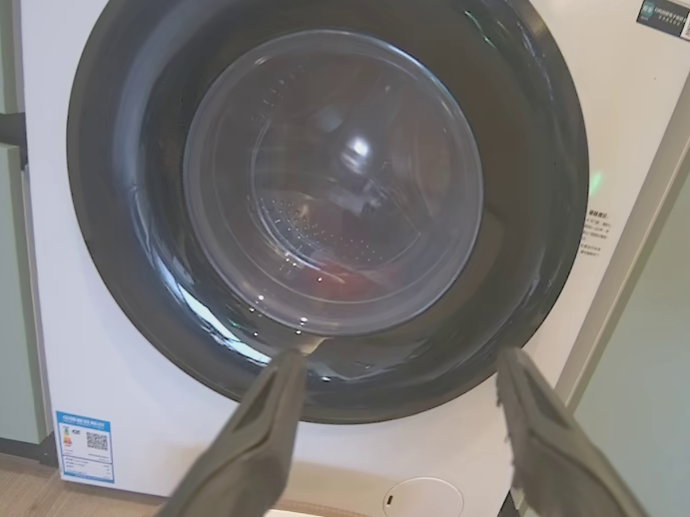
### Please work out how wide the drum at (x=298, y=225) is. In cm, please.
31 cm

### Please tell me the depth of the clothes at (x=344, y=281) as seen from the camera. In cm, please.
56 cm

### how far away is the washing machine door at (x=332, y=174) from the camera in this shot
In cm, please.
52 cm

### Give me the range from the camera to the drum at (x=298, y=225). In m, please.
0.54 m

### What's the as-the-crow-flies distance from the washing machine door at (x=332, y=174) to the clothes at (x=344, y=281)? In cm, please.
12 cm

